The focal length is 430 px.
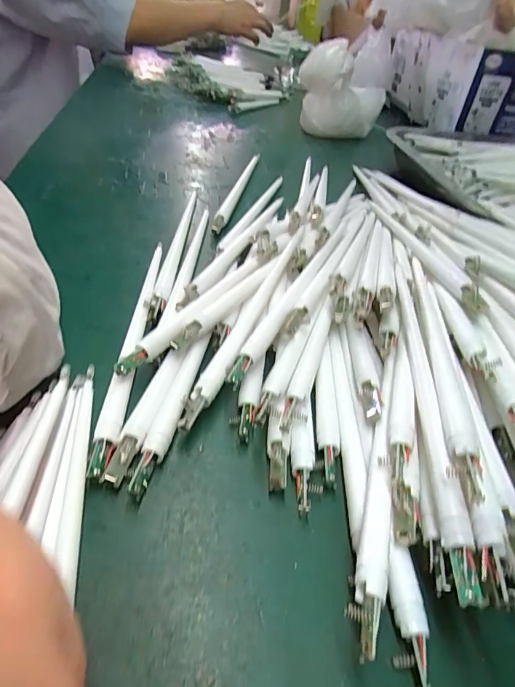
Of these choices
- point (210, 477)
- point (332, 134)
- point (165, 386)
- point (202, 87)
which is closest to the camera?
point (210, 477)

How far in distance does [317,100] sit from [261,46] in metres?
0.588

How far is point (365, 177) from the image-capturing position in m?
0.496

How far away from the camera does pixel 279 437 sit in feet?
0.685

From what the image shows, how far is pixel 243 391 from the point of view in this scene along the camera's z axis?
227 mm

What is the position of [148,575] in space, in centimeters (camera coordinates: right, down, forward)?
(-4.2, 8.9, 16.7)

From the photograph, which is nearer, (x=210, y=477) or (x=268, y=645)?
(x=268, y=645)

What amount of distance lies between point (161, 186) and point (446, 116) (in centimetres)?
42.9

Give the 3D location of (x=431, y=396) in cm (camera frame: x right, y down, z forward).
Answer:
(8.6, 2.6, 21.4)

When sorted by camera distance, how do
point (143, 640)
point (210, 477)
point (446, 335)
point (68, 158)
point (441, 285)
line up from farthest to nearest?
point (68, 158)
point (441, 285)
point (446, 335)
point (210, 477)
point (143, 640)

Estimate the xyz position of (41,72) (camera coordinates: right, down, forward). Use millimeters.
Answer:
(-428, -535, 856)

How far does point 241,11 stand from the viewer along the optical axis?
927 mm

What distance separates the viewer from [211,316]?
0.258 m

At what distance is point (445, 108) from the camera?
62.8 cm

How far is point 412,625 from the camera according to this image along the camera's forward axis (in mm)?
156

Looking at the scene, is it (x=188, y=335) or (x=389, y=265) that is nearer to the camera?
(x=188, y=335)

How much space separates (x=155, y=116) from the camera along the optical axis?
626mm

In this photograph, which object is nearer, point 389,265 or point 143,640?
point 143,640

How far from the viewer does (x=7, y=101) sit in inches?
35.93

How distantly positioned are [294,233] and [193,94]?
51.1 centimetres

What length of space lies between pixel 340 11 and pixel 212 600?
1200 millimetres

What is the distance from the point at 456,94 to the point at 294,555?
26.08 inches

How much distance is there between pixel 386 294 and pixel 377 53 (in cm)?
66.8
